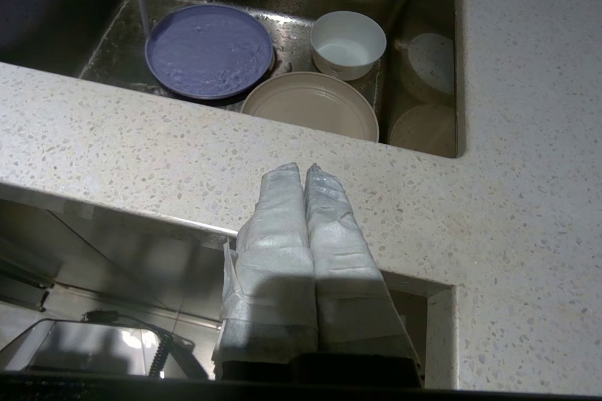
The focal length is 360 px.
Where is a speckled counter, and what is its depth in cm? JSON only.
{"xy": [538, 222], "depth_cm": 24.4}
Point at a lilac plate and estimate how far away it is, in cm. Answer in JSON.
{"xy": [208, 50], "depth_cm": 57.2}
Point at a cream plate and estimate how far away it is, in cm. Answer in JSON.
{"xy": [312, 104], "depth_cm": 54.5}
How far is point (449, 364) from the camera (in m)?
0.206
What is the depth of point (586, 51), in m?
0.325
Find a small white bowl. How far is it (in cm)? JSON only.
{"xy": [348, 45], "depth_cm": 60.0}
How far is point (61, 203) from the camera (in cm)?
24.8
